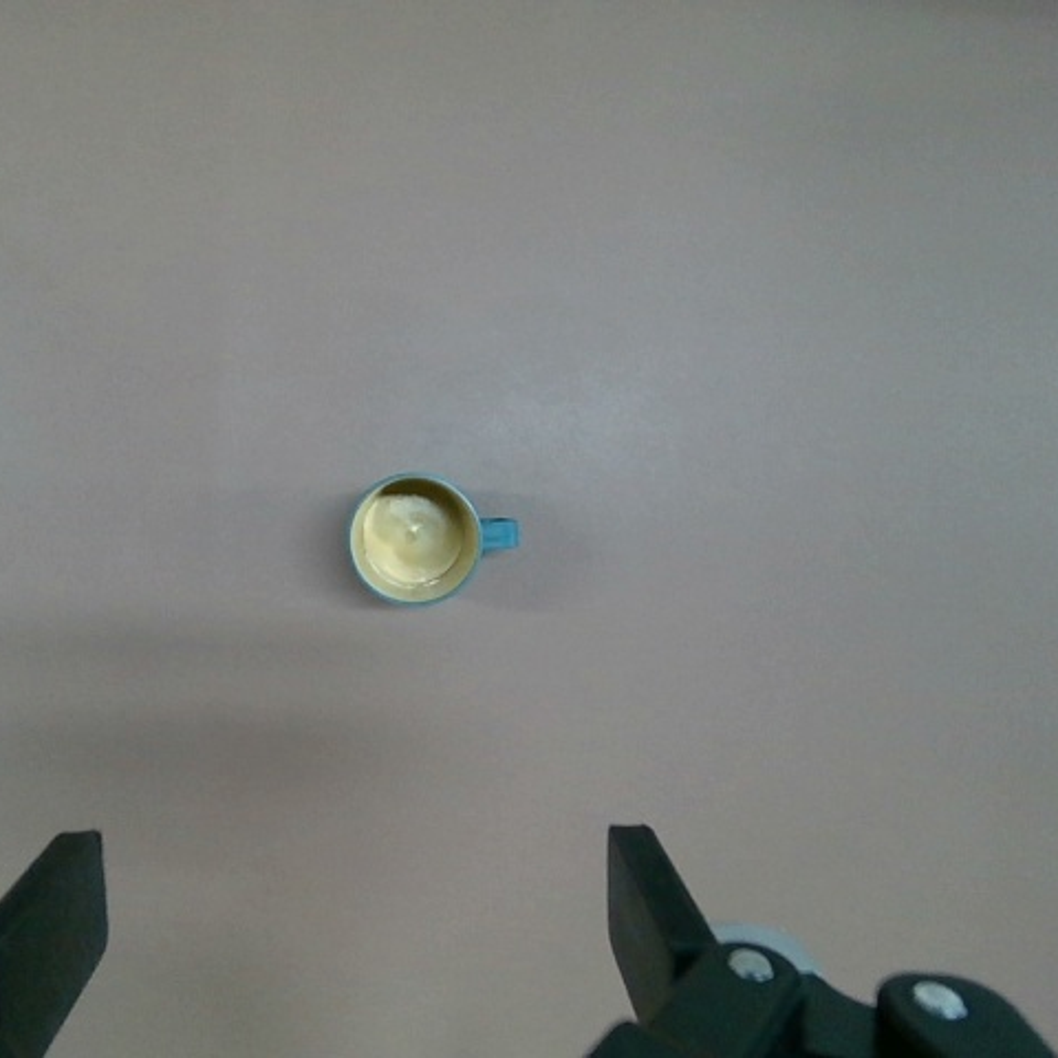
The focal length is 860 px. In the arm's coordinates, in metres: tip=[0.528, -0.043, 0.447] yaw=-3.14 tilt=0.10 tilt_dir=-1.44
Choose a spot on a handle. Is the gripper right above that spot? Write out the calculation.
Handle: at (499, 530)
Spot straight below the gripper: (399, 606)
Error right in the image ≈ 0.069 m
Error up in the image ≈ 0.052 m
Image right, in the arm's axes = (cos(yaw), sin(yaw)) = (cos(-3.14), sin(-3.14)) = (-1.000, -0.002)
Image up, in the arm's axes = (-sin(yaw), cos(yaw)) = (0.002, -1.000)
Move = error right × image right + error up × image up = 0.069 × (-1.000, -0.002) + 0.052 × (0.002, -1.000) = (-0.069, -0.052) m
Goal = tip + move = (0.528, -0.043) + (-0.069, -0.052) = (0.459, -0.095) m
Distance to move = √((-0.069)² + (-0.052)²) = 0.086 m
Lined up (within 0.02 m)? 0.086 ≥ 0.02, so no
